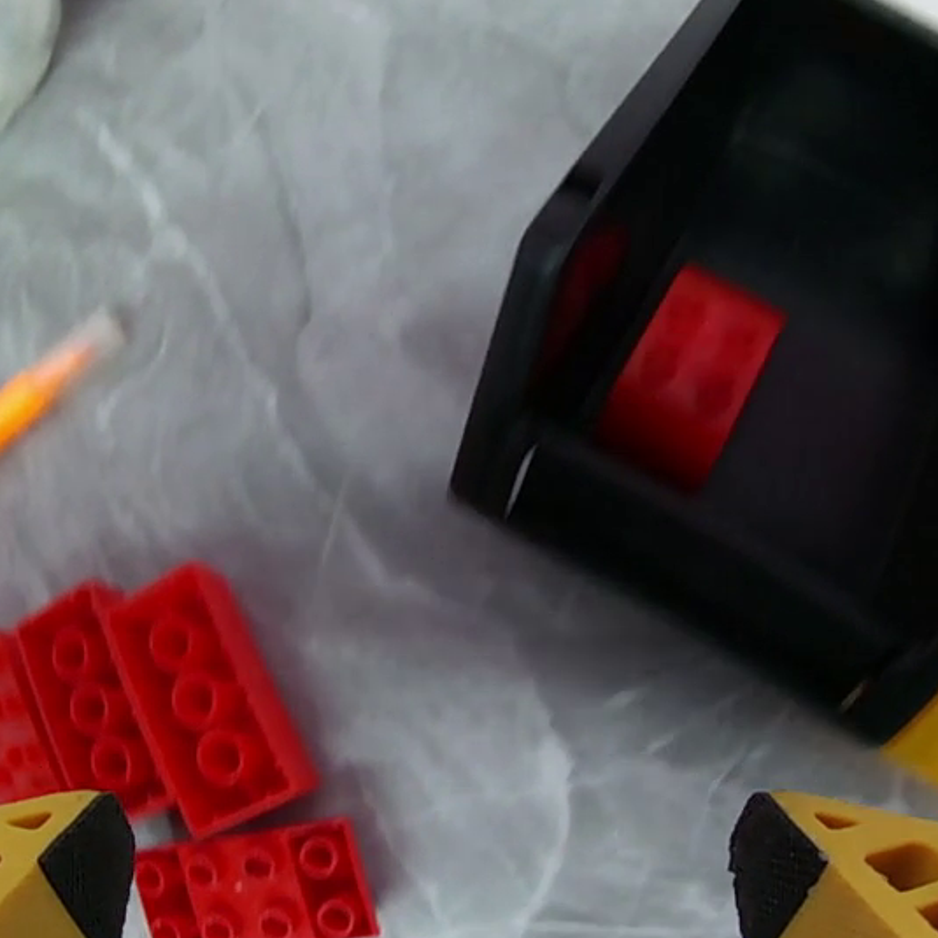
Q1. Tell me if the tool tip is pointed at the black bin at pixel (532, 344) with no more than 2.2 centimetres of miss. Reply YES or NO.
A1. NO

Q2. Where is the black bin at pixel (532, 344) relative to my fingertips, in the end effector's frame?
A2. right: 1.9 centimetres; up: 4.3 centimetres; forward: 8.0 centimetres

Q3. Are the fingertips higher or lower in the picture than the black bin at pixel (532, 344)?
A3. lower

